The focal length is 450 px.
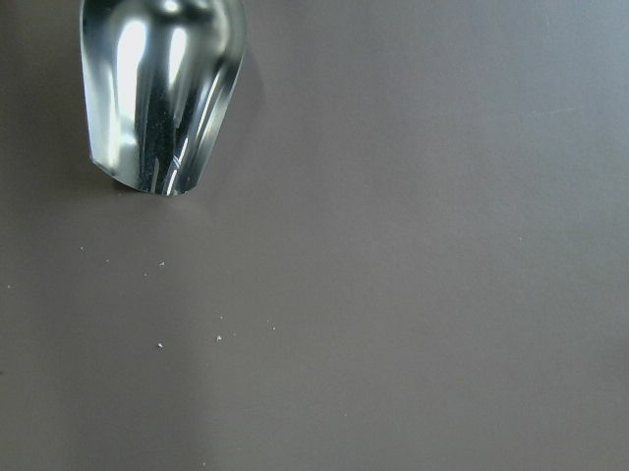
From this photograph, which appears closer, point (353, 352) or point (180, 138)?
point (180, 138)

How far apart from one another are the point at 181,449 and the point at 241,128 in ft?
0.73

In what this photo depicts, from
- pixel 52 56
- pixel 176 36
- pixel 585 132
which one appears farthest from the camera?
pixel 585 132

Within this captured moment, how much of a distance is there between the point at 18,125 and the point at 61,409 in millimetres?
192

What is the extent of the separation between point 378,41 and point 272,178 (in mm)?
119

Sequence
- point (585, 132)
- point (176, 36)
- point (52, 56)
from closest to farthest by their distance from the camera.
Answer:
point (176, 36)
point (52, 56)
point (585, 132)

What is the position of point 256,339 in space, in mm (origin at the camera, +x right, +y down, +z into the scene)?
(-41, 72, 312)

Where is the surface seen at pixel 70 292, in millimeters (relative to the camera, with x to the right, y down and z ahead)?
(-164, 39, 303)

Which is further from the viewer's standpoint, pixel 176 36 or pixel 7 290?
pixel 7 290

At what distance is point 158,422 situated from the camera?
1.014 ft

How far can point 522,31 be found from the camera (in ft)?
1.04

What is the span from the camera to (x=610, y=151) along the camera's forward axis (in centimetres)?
32.5

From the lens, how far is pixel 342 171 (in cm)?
31.3

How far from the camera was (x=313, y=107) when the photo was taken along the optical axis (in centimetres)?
31.0

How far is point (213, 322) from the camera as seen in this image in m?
0.31

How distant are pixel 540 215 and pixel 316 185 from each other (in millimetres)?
160

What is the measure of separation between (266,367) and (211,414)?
0.162 ft

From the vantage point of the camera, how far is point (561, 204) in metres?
0.32

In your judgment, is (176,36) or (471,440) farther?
(471,440)

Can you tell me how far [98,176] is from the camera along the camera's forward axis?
302 millimetres

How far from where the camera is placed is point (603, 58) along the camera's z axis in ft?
1.06

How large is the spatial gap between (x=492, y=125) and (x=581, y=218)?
9.3 cm

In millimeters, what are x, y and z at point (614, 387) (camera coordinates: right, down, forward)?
(218, 112, 329)
